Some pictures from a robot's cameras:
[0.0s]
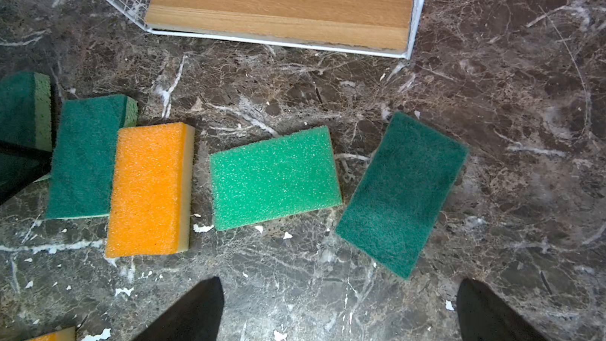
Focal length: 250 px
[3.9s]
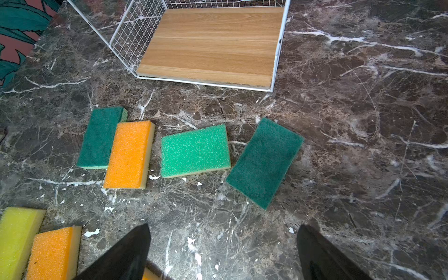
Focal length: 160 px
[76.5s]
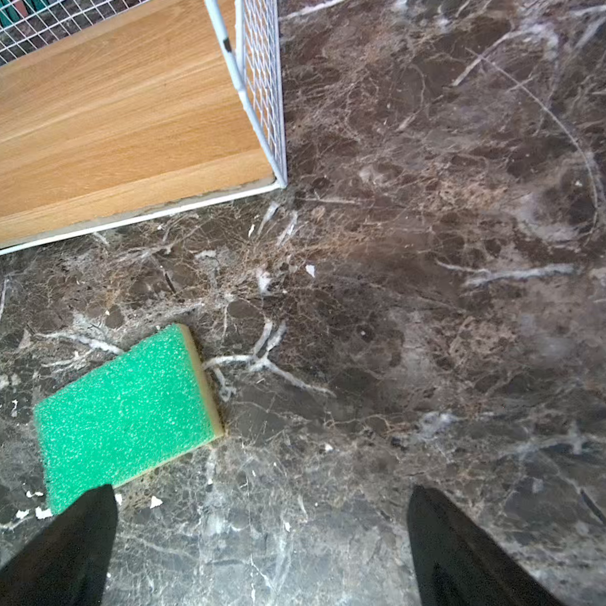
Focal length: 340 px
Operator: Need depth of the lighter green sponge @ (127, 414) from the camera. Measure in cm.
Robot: 20.8 centimetres
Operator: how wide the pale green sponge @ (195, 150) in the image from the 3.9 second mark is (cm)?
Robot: 7.1 centimetres
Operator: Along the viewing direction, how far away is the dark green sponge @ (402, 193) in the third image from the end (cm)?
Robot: 21.4 centimetres
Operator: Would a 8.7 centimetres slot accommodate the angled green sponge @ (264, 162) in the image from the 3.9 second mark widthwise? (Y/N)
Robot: Y
